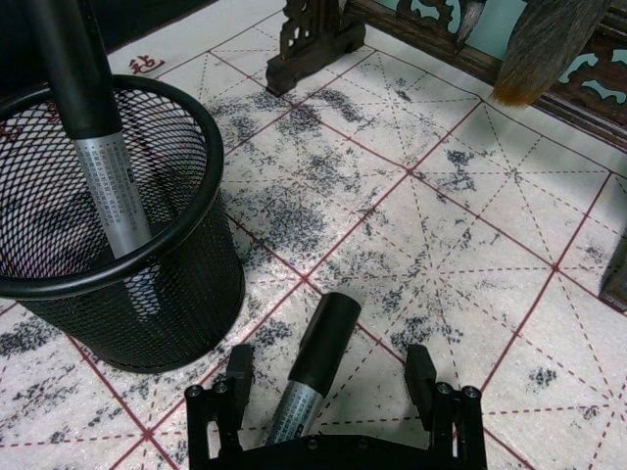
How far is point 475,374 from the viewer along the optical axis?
0.594 feet

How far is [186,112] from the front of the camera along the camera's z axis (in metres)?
0.14

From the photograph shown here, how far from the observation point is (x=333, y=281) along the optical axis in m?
0.20

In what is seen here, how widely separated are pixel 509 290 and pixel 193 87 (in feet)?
0.83

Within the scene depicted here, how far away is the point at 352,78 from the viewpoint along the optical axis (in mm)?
298

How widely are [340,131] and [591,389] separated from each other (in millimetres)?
201

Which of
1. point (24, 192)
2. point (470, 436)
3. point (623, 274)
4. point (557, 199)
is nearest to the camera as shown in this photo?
point (470, 436)

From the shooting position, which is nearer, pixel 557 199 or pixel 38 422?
pixel 38 422

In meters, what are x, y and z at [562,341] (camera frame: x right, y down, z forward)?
(0.125, 0.053, 0.190)

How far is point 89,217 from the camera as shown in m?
0.20

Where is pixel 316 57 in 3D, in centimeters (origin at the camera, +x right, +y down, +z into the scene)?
(0.4, -13.4, 28.9)

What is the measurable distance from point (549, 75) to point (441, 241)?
9.5 centimetres

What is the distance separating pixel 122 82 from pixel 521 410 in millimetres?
217

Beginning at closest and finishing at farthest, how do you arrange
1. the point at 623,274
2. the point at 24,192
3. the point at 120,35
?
the point at 24,192 → the point at 623,274 → the point at 120,35

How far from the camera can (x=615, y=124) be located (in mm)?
191

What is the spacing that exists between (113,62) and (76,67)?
8.37 inches

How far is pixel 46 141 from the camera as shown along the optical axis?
0.494 feet

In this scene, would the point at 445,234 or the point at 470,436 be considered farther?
the point at 445,234

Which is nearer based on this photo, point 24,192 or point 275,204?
point 24,192

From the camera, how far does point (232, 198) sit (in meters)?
0.23

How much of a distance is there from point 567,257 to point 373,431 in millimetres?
148

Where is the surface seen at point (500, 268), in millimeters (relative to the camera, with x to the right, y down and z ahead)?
(104, 19, 211)

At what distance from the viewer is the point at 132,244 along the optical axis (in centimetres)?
15.0
